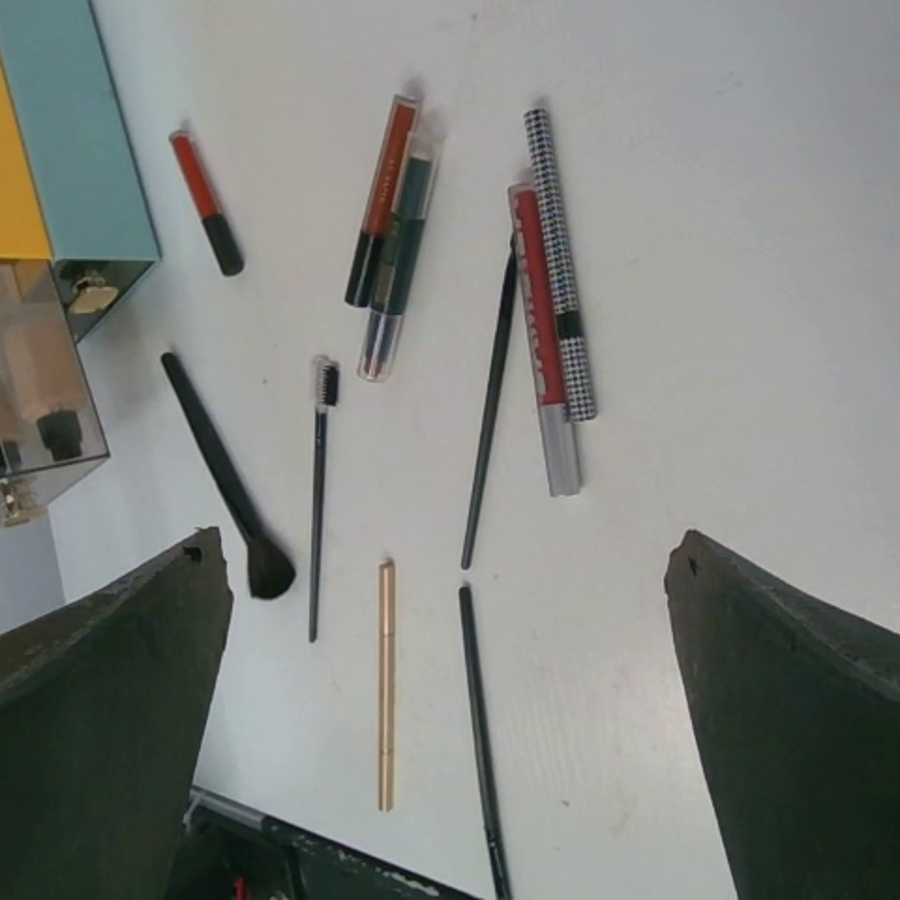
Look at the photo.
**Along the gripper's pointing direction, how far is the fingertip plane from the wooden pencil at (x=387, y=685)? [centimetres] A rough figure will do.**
10

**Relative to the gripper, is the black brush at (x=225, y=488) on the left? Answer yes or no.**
Yes

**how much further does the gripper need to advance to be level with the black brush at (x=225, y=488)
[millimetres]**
233

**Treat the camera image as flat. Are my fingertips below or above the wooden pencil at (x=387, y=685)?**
Above

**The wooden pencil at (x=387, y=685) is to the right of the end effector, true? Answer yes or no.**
No

